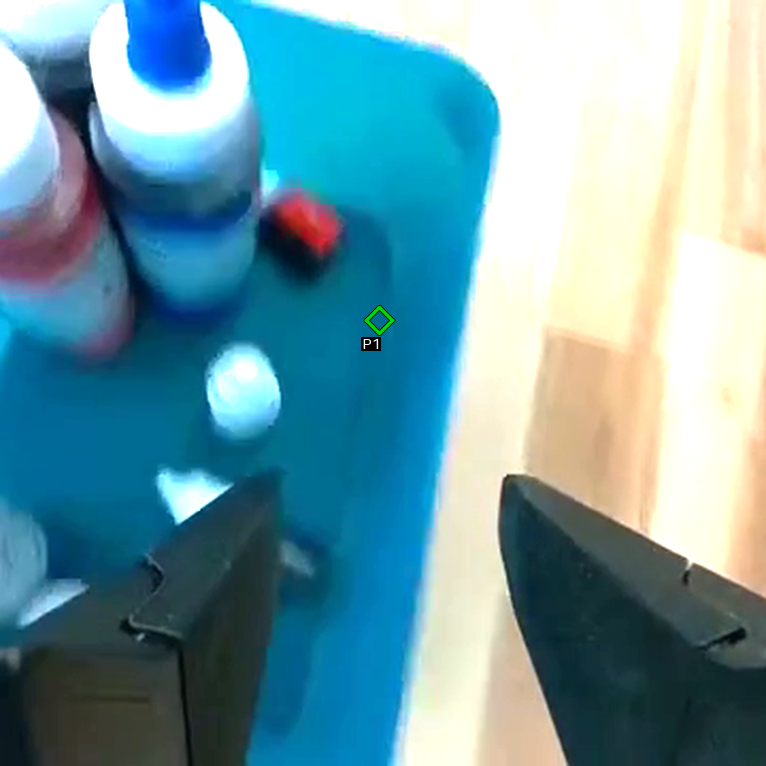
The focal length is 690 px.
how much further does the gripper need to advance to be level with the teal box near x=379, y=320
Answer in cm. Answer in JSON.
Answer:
{"value_cm": 11.3}
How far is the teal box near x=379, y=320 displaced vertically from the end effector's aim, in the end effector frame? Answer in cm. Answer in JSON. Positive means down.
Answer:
{"down_cm": -0.2}
